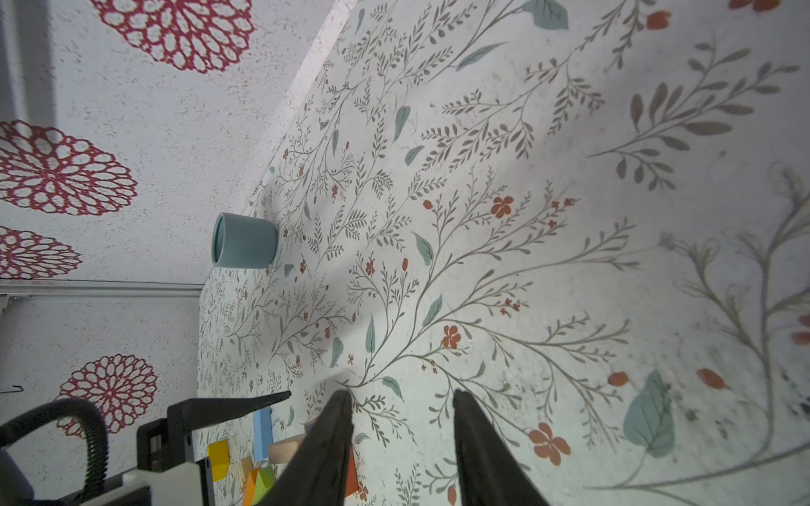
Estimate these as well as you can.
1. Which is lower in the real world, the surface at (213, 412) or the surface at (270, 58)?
It's the surface at (270, 58).
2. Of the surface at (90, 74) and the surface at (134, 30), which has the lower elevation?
It's the surface at (134, 30).
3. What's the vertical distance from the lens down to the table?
It's 6.7in up.
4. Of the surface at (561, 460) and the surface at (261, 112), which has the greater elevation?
The surface at (261, 112) is higher.
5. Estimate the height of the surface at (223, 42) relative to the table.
Its height is 4.1in.
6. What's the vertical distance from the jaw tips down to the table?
The drop is 3.9in.
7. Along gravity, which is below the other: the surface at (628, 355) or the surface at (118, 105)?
The surface at (628, 355) is lower.
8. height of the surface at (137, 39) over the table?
It's 7.4in up.
